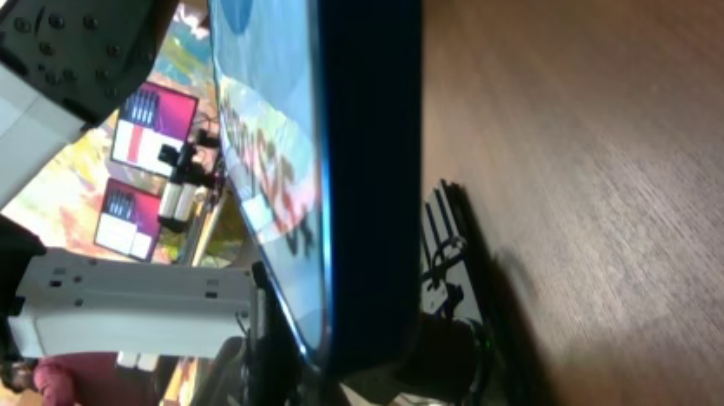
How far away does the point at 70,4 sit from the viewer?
0.207 m

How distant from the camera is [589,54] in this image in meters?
0.471

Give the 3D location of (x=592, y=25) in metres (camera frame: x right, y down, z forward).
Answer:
(0.185, -0.145, 0.476)

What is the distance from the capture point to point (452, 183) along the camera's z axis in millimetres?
605

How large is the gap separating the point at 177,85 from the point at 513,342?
2.295 meters

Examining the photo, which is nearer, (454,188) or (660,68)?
(660,68)

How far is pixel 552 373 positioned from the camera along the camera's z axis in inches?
16.60

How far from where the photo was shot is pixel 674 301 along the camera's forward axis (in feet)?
1.156

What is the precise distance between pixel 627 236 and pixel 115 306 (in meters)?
0.334

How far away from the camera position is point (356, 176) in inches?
1.69

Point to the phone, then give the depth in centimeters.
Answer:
(367, 111), 4.2 centimeters

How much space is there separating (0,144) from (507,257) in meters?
0.393

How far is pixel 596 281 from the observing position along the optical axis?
1.333 ft

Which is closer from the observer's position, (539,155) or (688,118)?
(688,118)

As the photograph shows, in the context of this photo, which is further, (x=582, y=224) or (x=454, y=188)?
(x=454, y=188)

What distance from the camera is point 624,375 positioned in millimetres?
369

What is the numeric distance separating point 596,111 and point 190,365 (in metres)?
1.320

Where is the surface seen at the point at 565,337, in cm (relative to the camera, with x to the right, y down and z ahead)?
(13.8, 9.2, 42.0)
